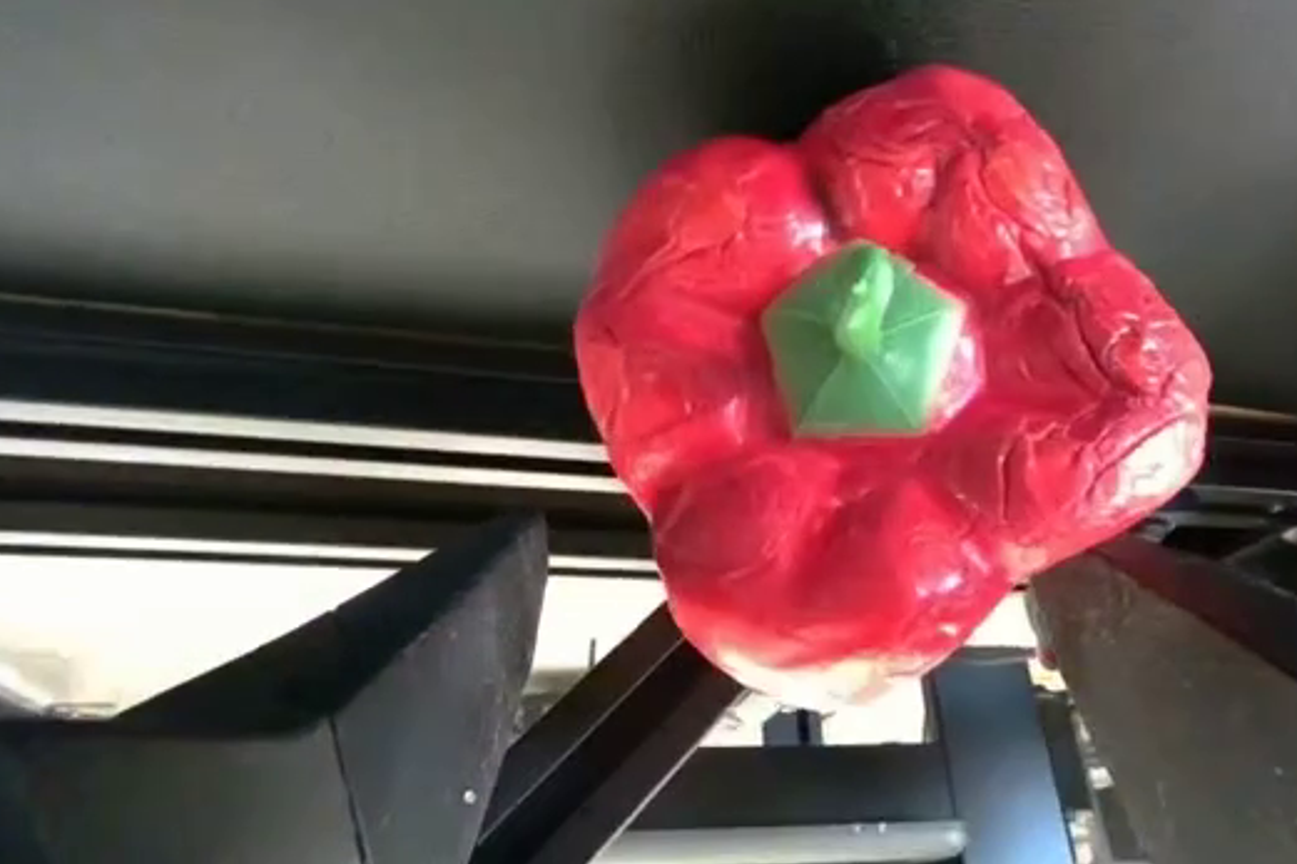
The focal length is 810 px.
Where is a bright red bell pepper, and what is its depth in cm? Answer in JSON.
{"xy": [894, 372], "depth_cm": 7.9}
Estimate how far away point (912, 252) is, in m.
0.087
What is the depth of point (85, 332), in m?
0.139
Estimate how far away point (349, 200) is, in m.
0.122
